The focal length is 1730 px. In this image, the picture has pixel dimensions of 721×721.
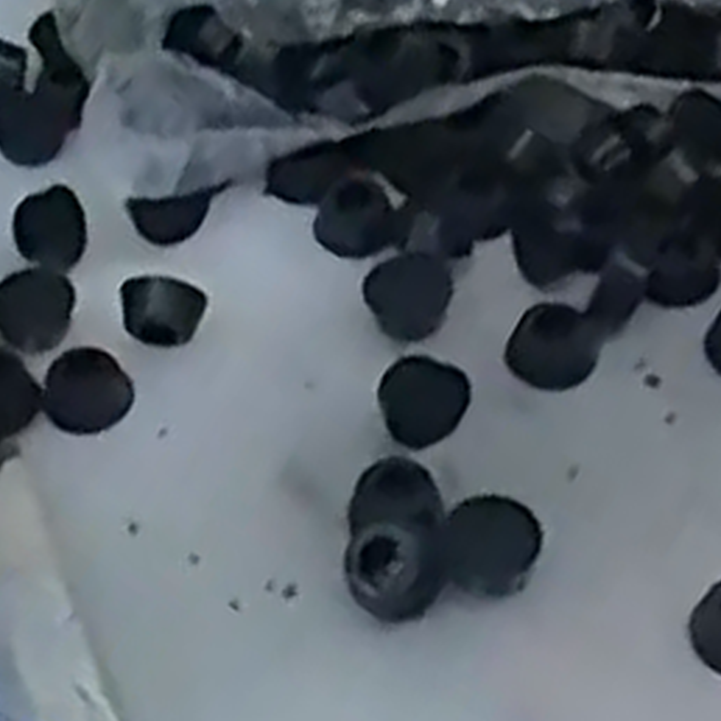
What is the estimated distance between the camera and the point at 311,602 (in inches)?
17.28

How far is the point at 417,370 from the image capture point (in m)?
0.46

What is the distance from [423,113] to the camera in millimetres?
523

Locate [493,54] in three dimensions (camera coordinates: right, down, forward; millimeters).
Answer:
(40, -92, 516)

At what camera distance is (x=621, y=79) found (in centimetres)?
51.9

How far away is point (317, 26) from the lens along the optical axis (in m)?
0.49

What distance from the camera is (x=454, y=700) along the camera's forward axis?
0.42m

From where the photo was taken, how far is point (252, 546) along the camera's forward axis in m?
0.45

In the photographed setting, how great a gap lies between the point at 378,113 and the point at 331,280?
0.186 feet

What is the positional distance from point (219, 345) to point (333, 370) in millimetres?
34

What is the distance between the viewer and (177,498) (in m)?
0.46

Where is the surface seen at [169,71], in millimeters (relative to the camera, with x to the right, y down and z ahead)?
(-55, -83, 496)

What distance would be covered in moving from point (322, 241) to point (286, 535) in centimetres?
10.0

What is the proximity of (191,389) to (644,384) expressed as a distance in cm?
12.4

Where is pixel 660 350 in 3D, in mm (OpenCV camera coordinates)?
(83, -3, 479)

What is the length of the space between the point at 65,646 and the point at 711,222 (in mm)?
216

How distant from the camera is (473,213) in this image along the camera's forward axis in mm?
517

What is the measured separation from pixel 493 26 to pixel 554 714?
205 mm
